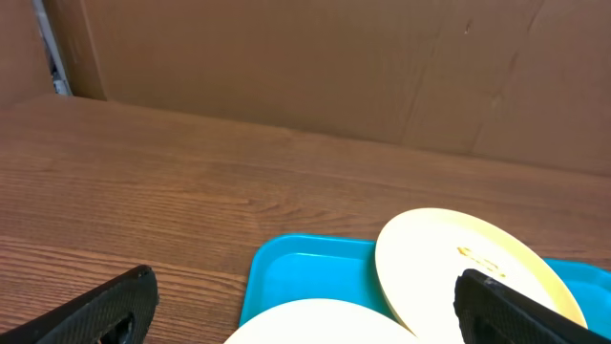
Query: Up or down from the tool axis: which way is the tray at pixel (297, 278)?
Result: Down.
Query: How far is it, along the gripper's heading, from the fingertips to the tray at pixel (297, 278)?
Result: 15.3 cm.
